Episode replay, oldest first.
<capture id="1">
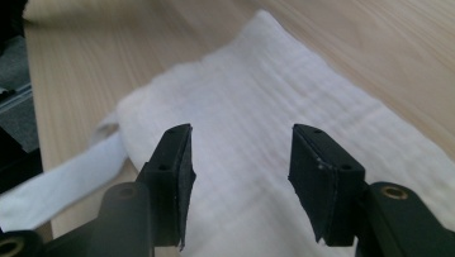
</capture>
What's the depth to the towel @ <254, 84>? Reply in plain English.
The estimated depth of the towel @ <254, 84> from the camera is 0.195 m.

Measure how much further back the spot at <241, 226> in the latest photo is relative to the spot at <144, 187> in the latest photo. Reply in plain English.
The front-to-back separation from the spot at <144, 187> in the latest photo back to the spot at <241, 226> in the latest photo is 0.079 m.

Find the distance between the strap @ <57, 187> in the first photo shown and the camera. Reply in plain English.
The camera sees the strap @ <57, 187> in the first photo shown at a depth of 0.178 m.

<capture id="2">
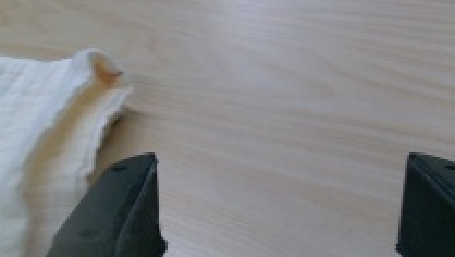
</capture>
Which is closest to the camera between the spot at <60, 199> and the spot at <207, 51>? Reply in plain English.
Of the two, the spot at <60, 199> and the spot at <207, 51>, the one nearest the camera is the spot at <60, 199>.

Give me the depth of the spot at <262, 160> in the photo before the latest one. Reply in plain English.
Looking through the camera, the spot at <262, 160> in the photo before the latest one is about 0.166 m away.

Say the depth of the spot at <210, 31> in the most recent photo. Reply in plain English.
Looking through the camera, the spot at <210, 31> in the most recent photo is about 0.272 m away.

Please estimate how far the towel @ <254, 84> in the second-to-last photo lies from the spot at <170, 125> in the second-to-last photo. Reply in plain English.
The segment joining the towel @ <254, 84> in the second-to-last photo and the spot at <170, 125> in the second-to-last photo has a length of 0.065 m.

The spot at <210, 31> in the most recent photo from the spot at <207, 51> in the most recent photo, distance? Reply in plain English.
The distance of the spot at <210, 31> in the most recent photo from the spot at <207, 51> in the most recent photo is about 0.018 m.

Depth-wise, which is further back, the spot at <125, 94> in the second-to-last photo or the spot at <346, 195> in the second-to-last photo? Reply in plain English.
When the spot at <125, 94> in the second-to-last photo and the spot at <346, 195> in the second-to-last photo are compared by camera distance, the farther is the spot at <125, 94> in the second-to-last photo.

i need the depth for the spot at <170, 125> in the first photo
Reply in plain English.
In camera coordinates, the spot at <170, 125> in the first photo has a depth of 0.189 m.

